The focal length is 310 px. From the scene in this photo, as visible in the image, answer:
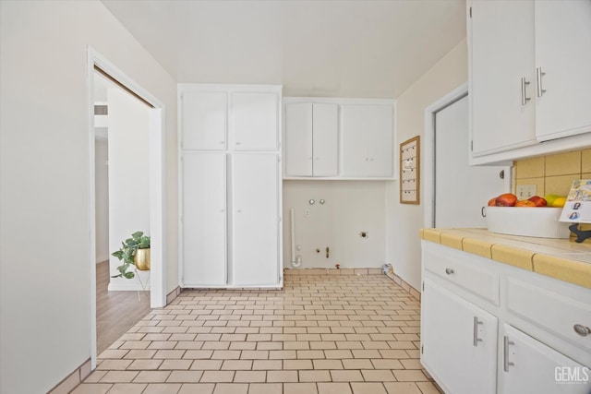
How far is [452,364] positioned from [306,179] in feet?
9.41

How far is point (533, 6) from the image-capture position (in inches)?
56.1

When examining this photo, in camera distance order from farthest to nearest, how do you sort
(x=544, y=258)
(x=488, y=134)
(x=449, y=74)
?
(x=449, y=74) → (x=488, y=134) → (x=544, y=258)

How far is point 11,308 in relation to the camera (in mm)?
1349

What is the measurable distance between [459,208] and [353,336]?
4.65 feet

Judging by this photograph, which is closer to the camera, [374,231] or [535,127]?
[535,127]

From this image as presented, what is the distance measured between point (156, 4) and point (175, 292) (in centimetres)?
273

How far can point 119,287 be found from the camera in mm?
3590

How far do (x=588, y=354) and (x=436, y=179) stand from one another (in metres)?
2.36

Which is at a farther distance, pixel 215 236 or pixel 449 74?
pixel 215 236

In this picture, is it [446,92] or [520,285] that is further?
[446,92]

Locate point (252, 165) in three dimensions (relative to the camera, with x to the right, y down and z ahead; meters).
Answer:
(-0.50, -0.36, 3.53)

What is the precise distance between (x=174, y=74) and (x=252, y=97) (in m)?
0.86

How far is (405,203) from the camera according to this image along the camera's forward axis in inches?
144

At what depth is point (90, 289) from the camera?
191cm

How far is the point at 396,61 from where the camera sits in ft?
9.44

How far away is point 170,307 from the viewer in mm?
3049

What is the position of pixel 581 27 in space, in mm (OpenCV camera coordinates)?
(1122, -667, 1198)

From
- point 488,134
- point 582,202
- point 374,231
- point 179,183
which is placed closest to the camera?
point 582,202

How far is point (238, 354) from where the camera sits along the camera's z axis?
213 cm

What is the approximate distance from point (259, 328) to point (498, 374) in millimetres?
1799

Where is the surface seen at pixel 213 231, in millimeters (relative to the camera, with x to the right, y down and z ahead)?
(-941, 393, 3514)

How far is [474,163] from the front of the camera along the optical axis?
6.31ft
